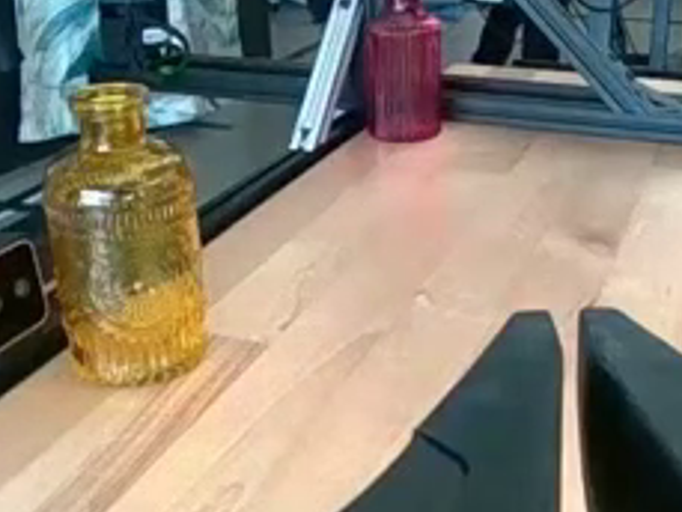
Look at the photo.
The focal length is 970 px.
range to pixel x=177, y=507 (inches) = 14
pixel x=34, y=483 observed depth (inches) = 15
camera-to-pixel x=281, y=302 distance (inches) = 20
distance between pixel x=606, y=64 and pixel x=34, y=483 (inches) = 21
